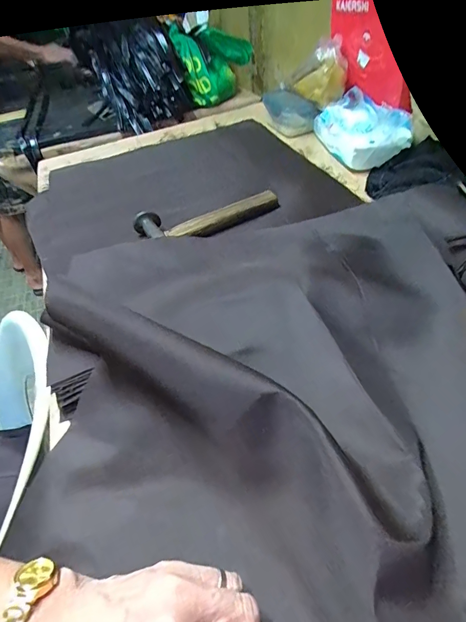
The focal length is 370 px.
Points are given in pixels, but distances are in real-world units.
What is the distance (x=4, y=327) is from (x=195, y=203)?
0.342 meters

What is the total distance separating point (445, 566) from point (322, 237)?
0.348 m

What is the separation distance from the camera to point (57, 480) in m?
0.323

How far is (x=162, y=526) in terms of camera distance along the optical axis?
11.42 inches

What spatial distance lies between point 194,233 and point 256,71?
45.56 inches

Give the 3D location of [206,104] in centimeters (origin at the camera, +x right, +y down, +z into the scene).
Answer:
(-8.0, -61.4, 111.3)

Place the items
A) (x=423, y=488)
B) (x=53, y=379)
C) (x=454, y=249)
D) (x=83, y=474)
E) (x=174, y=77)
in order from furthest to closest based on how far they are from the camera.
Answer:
(x=174, y=77)
(x=454, y=249)
(x=53, y=379)
(x=83, y=474)
(x=423, y=488)

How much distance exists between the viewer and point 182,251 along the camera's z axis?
479 millimetres

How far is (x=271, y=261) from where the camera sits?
0.446m

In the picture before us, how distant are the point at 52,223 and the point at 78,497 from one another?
458 mm

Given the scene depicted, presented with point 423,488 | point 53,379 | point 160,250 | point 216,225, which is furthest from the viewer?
point 216,225

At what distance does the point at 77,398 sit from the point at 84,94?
1.248 metres

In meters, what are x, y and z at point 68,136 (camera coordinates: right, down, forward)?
(-0.449, -0.477, 1.021)

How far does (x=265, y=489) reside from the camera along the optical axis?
274 millimetres

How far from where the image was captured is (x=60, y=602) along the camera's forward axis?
221 millimetres

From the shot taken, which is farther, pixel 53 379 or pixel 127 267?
pixel 127 267

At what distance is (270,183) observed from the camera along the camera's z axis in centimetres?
63.9

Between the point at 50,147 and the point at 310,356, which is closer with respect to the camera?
the point at 310,356

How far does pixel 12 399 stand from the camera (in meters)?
0.657

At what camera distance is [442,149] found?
24.06 inches

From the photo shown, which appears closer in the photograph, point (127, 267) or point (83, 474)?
point (83, 474)

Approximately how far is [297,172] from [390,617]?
0.616 meters

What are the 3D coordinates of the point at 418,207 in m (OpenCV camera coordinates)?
(0.235, -0.132, 0.476)
